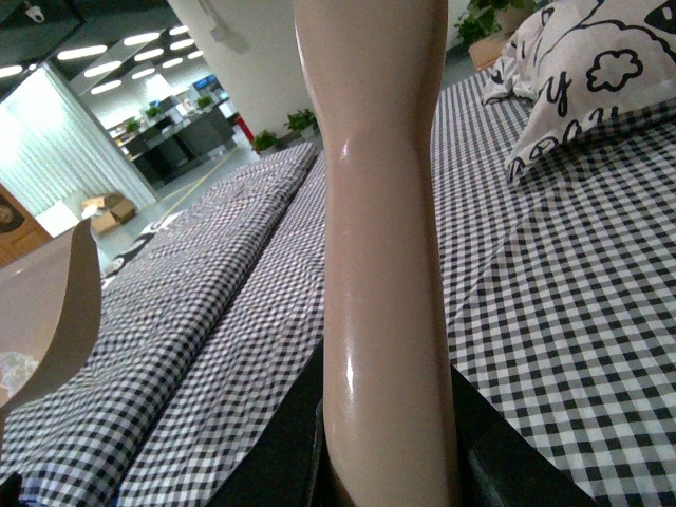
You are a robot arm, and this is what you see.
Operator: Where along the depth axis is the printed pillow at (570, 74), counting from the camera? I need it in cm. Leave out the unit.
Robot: 69.6
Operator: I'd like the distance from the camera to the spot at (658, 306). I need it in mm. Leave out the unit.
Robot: 429
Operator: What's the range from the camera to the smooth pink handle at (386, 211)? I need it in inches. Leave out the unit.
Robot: 3.1
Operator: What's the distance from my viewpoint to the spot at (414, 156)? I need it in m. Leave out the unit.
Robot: 0.085
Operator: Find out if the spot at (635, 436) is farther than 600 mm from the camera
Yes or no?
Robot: No.
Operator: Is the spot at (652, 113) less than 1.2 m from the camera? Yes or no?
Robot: Yes.
